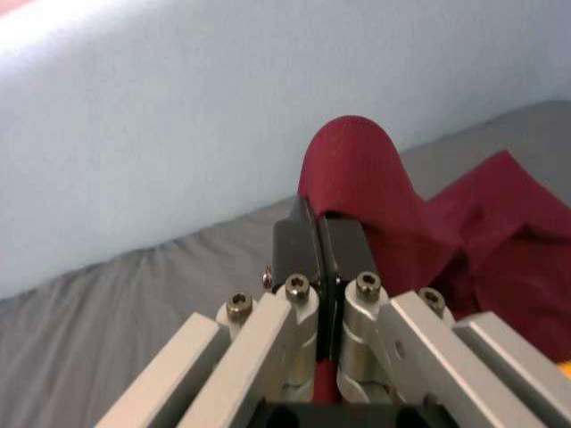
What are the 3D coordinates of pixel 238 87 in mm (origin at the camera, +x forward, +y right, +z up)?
(491, -75, 162)

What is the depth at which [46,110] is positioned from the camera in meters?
0.46

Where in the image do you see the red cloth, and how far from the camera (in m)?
(357, 188), 0.133 m

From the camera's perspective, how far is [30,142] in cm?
48.6

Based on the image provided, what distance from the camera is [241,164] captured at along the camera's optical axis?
57.6 centimetres

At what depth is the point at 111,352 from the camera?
0.49 m

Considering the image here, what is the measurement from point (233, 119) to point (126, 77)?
0.577ft

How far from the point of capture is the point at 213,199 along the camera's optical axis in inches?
24.24

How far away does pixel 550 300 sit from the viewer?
344 millimetres

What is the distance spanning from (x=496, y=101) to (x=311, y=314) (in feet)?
2.21

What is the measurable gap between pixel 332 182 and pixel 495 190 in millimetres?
438

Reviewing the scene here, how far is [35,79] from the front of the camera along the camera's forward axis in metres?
0.44

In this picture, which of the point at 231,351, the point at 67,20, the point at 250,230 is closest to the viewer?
the point at 231,351

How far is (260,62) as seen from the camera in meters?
0.47

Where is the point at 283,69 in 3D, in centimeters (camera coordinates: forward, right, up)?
(48.3, 0.1, 18.4)

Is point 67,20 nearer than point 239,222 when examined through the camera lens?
Yes

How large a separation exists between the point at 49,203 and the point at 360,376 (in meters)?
0.66

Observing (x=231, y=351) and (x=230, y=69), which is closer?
(x=231, y=351)
